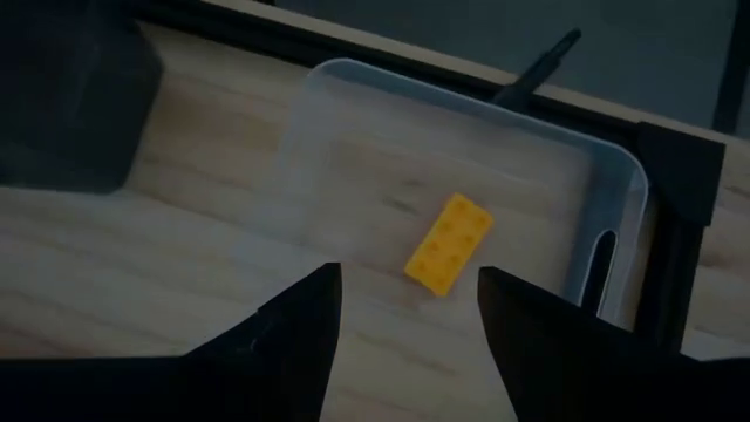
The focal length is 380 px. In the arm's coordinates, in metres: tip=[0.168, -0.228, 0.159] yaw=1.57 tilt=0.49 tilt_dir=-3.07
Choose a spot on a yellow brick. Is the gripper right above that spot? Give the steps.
Yellow brick: at (438, 259)
Going straight down, the gripper lands at: (402, 268)
Offset right in the picture ≈ 0.024 m
Offset up in the picture ≈ 0.006 m
Picture right, in the arm's axes = (cos(yaw), sin(yaw)) = (cos(1.57), sin(1.57)) = (0.001, 1.000)
Picture up, in the arm's axes = (-sin(yaw), cos(yaw)) = (-1.000, 0.001)
Move = offset right * picture right + offset up * picture up = 0.024 * (0.001, 1.000) + 0.006 * (-1.000, 0.001) = (-0.006, 0.024) m
New position = tip + move = (0.168, -0.228) + (-0.006, 0.024) = (0.162, -0.204) m
Distance to move = sqrt((-0.006)^2 + 0.024^2) = 0.025 m
Lined up (within 0.02 m)? 0.025 >= 0.02, so no
